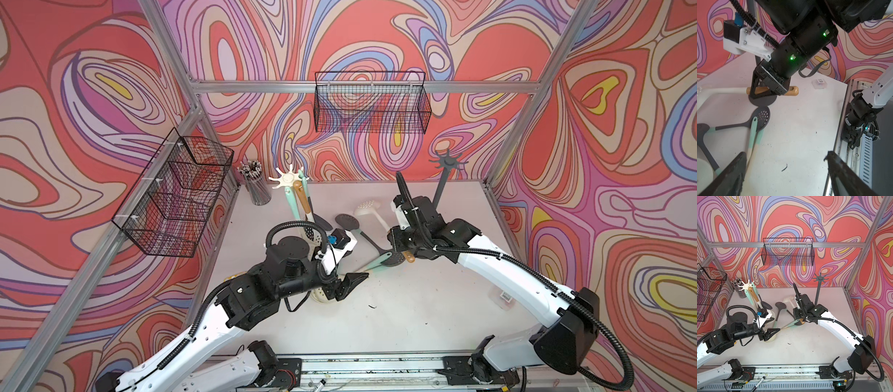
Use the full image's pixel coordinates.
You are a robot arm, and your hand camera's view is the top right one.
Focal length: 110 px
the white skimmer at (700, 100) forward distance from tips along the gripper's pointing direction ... 0.195 metres
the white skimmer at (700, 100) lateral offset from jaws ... 0.231 metres left
